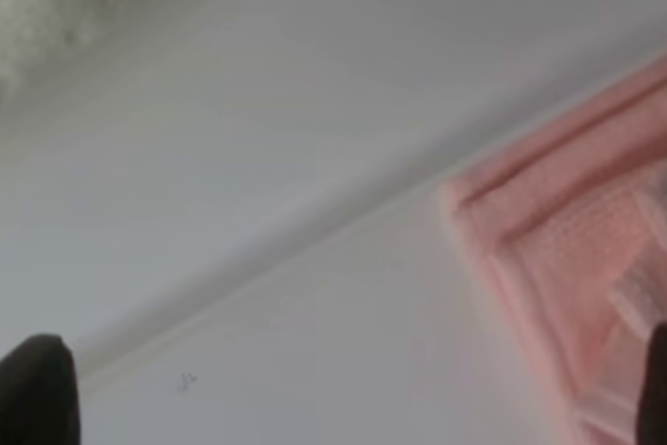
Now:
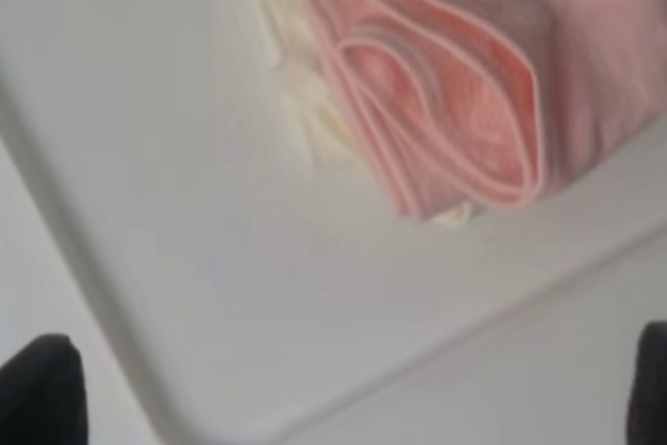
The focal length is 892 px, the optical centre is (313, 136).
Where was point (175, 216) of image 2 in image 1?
out of view
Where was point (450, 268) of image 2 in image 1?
out of view
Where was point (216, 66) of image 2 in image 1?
out of view
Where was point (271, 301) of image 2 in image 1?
out of view
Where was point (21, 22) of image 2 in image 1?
out of view
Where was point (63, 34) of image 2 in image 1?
out of view
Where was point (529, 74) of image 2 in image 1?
out of view
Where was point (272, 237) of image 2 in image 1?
out of view
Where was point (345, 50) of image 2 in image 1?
out of view
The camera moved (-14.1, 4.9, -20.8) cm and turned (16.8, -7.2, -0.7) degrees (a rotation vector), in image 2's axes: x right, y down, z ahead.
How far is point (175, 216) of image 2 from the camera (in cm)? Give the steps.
Same point in image 1: out of view, so can't triangulate
Estimated depth: about 38.2 cm
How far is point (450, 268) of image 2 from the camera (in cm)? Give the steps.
Same point in image 1: out of view, so can't triangulate
Estimated depth: about 38.9 cm
